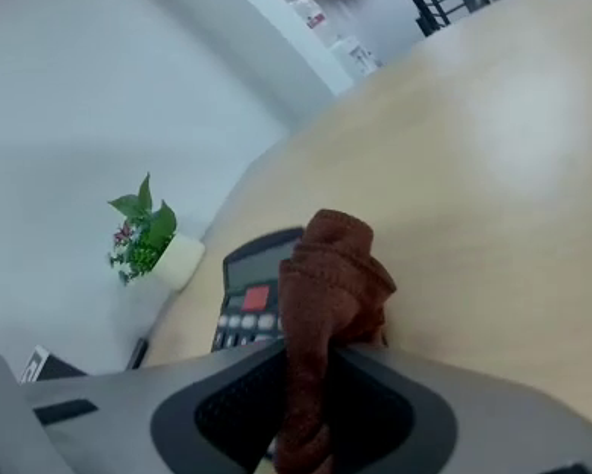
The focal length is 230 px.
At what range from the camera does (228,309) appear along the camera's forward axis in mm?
192

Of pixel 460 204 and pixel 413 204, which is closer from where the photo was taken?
pixel 460 204

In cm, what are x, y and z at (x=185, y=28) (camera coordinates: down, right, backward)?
(-94.6, -53.3, -76.1)

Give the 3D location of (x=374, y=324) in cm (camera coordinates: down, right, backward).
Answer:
(4.4, 3.8, -10.6)

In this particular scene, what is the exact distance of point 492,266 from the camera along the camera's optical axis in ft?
0.29

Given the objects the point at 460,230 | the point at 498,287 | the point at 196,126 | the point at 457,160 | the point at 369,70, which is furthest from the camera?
the point at 369,70

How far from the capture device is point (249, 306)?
0.571 feet

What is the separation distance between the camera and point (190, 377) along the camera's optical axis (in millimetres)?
68

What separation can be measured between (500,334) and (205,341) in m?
0.29

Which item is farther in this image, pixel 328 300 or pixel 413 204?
pixel 413 204

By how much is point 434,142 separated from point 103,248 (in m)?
0.66

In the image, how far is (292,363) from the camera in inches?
3.95

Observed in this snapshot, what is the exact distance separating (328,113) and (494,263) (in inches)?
19.76

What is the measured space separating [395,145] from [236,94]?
36.67 inches

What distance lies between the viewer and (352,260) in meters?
0.10

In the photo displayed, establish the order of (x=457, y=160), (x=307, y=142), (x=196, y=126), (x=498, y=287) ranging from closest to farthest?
(x=498, y=287)
(x=457, y=160)
(x=307, y=142)
(x=196, y=126)

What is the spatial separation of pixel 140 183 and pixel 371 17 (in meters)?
4.95

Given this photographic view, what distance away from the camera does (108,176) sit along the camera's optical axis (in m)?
0.50

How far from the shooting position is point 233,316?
0.18 m

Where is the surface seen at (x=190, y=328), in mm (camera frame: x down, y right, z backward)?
(138, -158, -317)

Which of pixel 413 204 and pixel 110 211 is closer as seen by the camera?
pixel 413 204

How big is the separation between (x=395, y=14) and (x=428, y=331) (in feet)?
17.26

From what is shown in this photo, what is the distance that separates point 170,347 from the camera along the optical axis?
1.097 ft
